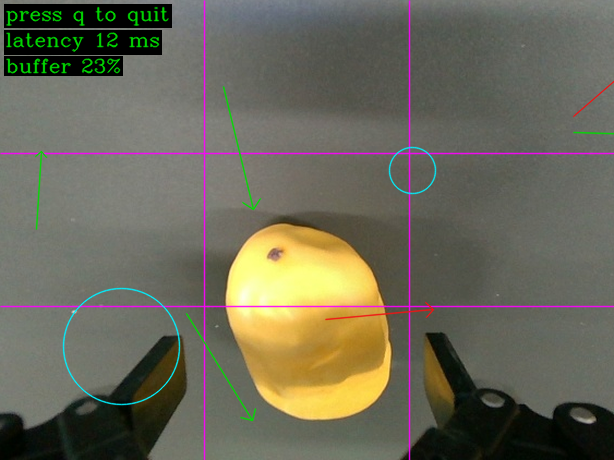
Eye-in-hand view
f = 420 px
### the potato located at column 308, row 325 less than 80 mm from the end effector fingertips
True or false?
true

